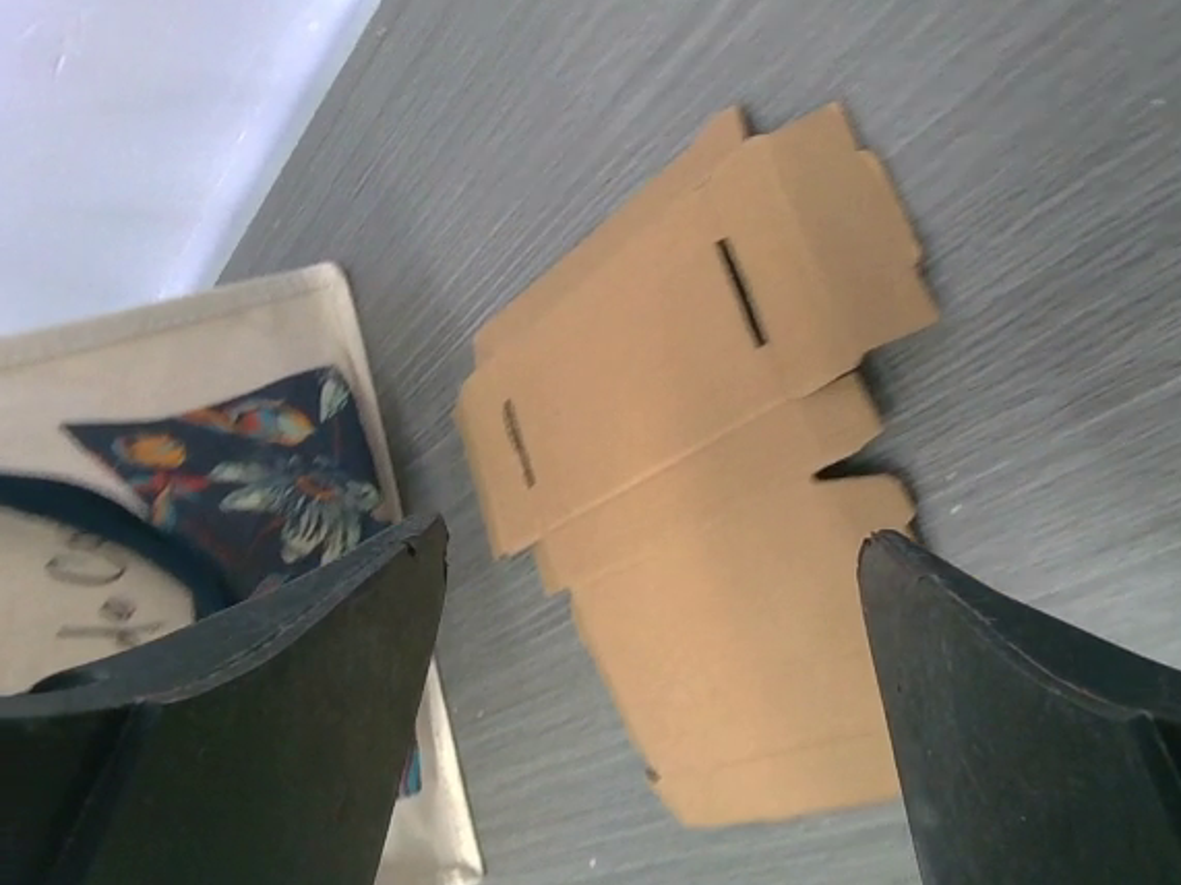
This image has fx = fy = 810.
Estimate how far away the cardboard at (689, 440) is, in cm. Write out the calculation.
True size ~ 25.9 cm
Opposite edges: (660, 794), (717, 118)
Apparent size = sqrt((717 - 660)**2 + (794 - 118)**2) = 678 px
Depth = focal length * true size / apparent size = 810 * 25.9 / 678 = 30.9 cm
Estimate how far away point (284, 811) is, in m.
0.087
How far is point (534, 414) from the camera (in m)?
0.338
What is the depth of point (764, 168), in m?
0.257
